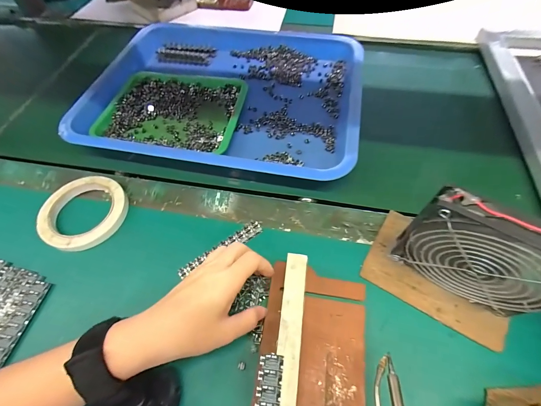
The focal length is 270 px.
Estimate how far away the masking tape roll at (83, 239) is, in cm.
35.0
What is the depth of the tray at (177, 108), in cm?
44.0
